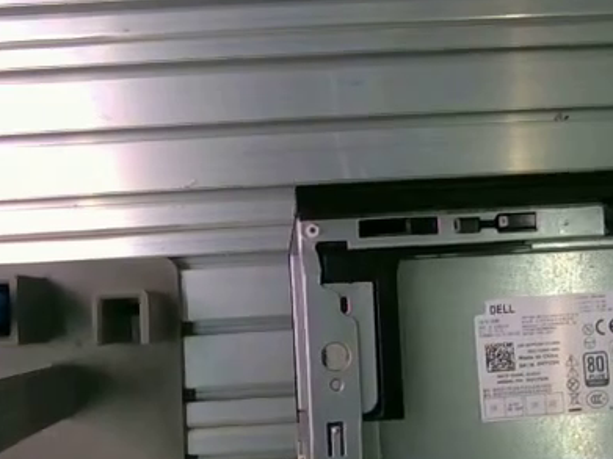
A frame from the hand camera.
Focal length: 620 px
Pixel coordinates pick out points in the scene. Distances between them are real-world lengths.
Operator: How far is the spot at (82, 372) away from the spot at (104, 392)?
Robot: A straight line from the spot at (82, 372) to the spot at (104, 392) would be 1.8 cm long.
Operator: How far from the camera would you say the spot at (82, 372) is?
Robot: As far as I can tell, the spot at (82, 372) is 35.6 cm from the camera.
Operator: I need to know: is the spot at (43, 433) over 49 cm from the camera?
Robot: Nope
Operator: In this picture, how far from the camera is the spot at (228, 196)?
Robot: Along the camera's viewing axis, the spot at (228, 196) is 37.7 cm out.
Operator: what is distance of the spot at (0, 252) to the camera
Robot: The estimated depth of the spot at (0, 252) from the camera is 36.8 cm.
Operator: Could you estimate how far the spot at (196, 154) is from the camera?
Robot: From the lens, the spot at (196, 154) is about 38.0 cm away.
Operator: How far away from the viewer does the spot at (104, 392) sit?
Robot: The distance from the camera to the spot at (104, 392) comes out to 35.5 cm.
